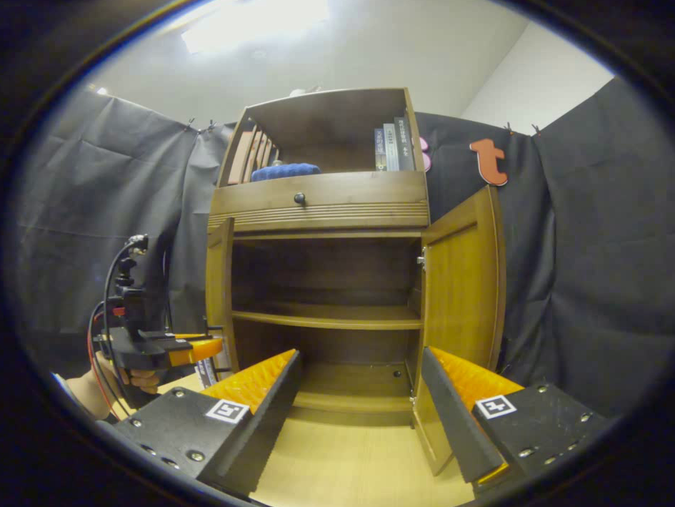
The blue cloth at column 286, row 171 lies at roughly 54.6 cm from the camera.
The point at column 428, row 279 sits 42.6 cm from the camera.
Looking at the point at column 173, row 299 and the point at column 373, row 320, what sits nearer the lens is the point at column 373, row 320.
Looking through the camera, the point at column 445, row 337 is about 30.5 cm away.
